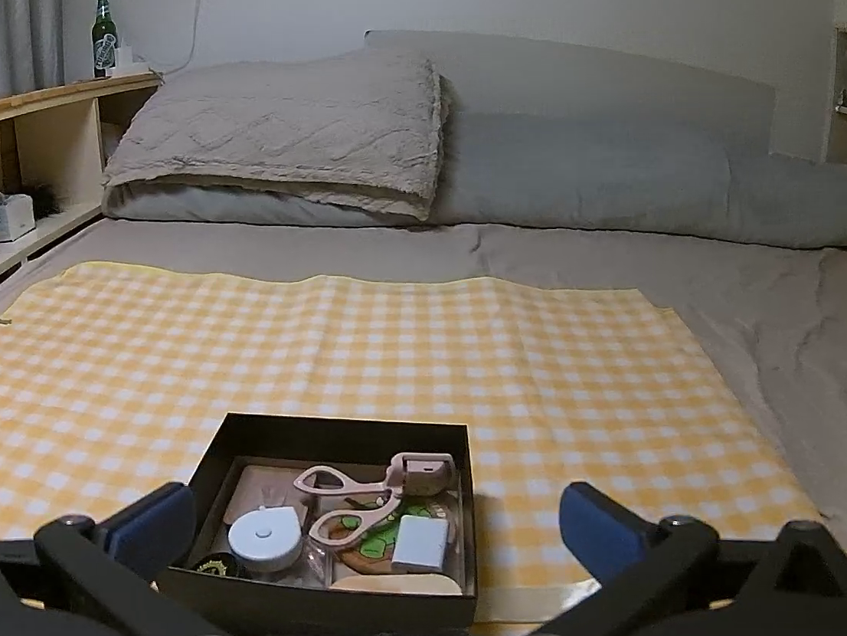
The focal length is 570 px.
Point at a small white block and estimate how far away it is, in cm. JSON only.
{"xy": [421, 542], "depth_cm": 38.0}
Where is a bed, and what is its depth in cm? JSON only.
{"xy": [829, 351], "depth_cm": 66.3}
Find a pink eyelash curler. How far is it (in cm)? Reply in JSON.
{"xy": [370, 485], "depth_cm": 43.8}
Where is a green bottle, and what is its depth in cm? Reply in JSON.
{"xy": [106, 37], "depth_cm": 125.3}
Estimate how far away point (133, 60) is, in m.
1.26
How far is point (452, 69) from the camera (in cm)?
131.2
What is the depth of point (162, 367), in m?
0.66
